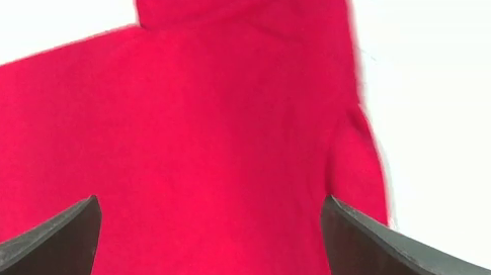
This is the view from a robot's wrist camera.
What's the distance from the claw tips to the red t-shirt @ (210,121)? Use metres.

Roughly 0.266 m.

